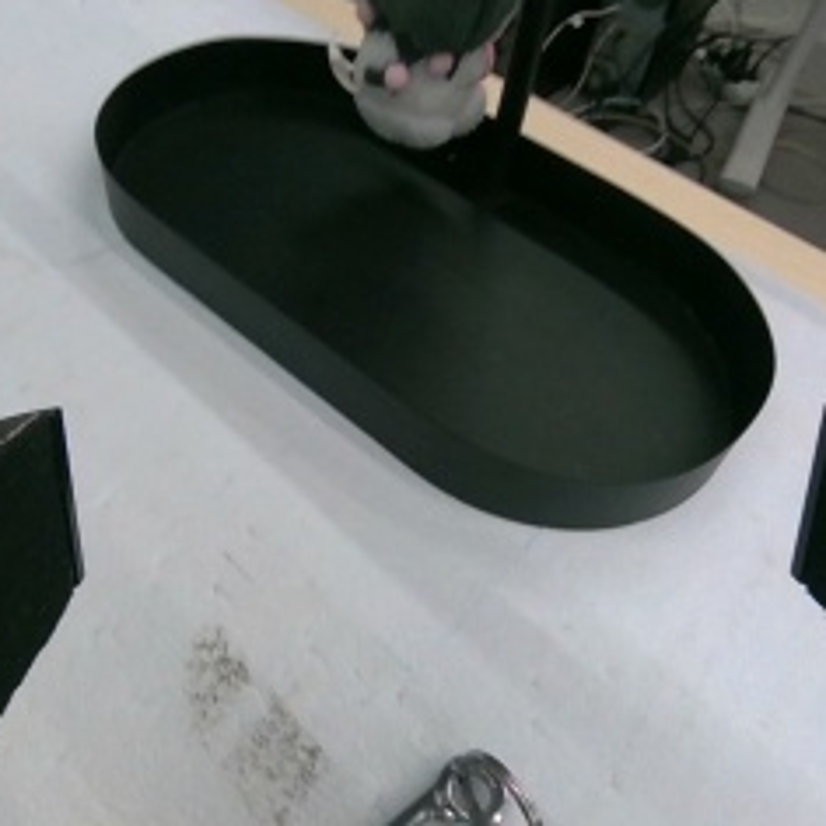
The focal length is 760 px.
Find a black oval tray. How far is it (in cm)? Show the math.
Pixel: (190, 211)
Endpoints: (116, 90), (722, 453)
Size in the image = √((722 - 116)² + (453 - 90)²) = 706 px
Real size ≈ 29.4 cm
Distance from the camera = focal length · real size / size in the image = 760 · 29.4 / 706 = 31.6 cm
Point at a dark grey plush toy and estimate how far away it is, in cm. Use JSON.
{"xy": [418, 54], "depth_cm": 28.2}
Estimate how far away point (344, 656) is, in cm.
21.7
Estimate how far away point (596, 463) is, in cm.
26.6
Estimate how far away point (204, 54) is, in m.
0.36
